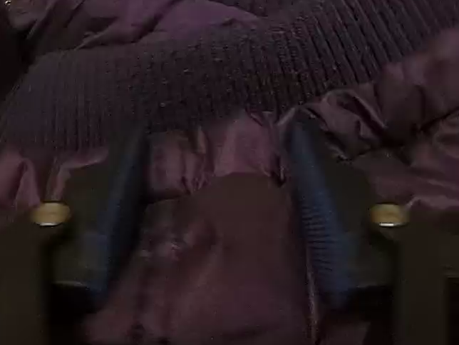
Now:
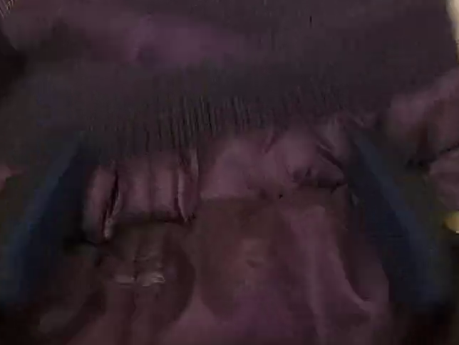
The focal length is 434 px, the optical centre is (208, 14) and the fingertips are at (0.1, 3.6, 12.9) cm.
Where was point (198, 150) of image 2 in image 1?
[206, 127]
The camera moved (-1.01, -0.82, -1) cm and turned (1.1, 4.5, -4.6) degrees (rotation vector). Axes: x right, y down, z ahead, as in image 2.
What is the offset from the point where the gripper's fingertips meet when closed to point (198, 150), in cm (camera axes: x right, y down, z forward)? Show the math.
Same point in image 1: (206, 127)
Lens distortion: small
Without the rotation = (206, 127) rotated by (-1.1, -4.5, 4.6) degrees = (162, 135)
Parallax in x = 162 - 198 = -36 px
Pixels from centre = 162 - 208 = -46 px
Depth = (focal length · move right - pixels from centre · move ahead) / parallax = (434 · (-1.01) - (-46) · (-1)) / (-36) = (-438.34 - 46) / (-36) = -484.34 / (-36) = 13.5 cm
Right of the camera ≈ -0.3 cm
Down from the camera ≈ 4.4 cm
From the fingertips = (right, down, depth) - fingertips = (-0.3, 4.4, 13.5) - (0.1, 3.6, 12.9) = (-0.4, 0.8, 0.6) cm
Is that point where the fingertips would close? yes
